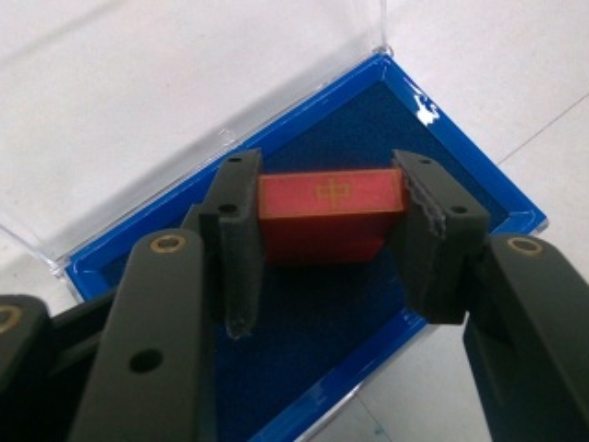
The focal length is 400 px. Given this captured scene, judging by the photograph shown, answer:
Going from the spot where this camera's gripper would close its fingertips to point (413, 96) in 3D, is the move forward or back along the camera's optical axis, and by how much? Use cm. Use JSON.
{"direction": "forward", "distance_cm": 3.5}

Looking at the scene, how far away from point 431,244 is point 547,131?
11.2 cm

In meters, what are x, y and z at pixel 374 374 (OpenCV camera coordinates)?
(0.026, 0.050, 0.130)

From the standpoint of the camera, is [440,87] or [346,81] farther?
[440,87]

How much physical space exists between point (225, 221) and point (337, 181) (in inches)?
1.29

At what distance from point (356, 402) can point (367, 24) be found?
0.492ft

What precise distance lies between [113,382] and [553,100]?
7.30 inches

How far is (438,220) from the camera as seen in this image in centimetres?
8.0

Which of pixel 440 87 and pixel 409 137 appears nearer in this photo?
pixel 409 137

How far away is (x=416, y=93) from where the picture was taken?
0.142 meters

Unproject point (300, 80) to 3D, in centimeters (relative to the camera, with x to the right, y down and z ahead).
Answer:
(0.3, -5.7, 16.3)

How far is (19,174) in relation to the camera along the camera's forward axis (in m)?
0.147

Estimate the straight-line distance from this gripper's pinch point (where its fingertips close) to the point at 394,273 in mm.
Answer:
37

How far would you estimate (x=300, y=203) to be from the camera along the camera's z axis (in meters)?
0.096

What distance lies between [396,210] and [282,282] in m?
0.045

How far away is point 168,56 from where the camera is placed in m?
0.165

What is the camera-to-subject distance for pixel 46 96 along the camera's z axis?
0.516 ft

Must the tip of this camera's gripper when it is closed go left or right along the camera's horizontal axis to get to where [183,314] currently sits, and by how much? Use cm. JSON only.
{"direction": "left", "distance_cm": 2.2}

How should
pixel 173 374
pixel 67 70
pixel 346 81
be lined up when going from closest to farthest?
pixel 173 374
pixel 346 81
pixel 67 70

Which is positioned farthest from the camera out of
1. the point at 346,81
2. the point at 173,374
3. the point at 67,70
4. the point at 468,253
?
the point at 67,70

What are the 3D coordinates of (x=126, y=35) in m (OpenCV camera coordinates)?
(-0.070, -0.077, 0.167)

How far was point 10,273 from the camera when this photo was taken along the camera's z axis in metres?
0.137

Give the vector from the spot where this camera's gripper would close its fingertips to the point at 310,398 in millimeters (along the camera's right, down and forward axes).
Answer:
(-1, 55, 6)

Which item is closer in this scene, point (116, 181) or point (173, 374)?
point (173, 374)

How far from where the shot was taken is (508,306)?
0.066 meters

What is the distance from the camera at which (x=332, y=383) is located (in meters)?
0.115

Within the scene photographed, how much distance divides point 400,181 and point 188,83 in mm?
103
